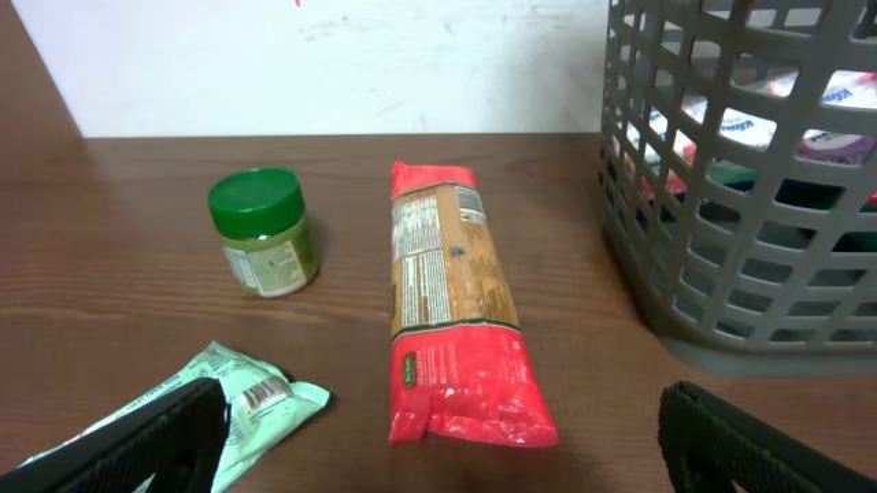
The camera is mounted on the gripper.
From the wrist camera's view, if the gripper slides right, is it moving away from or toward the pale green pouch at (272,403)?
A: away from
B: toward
A
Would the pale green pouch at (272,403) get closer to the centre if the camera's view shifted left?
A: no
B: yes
B
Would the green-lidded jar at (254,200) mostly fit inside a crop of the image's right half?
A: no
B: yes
A
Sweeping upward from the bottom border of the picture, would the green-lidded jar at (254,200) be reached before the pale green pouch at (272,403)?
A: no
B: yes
A
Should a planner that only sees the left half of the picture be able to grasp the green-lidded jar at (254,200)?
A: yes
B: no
A
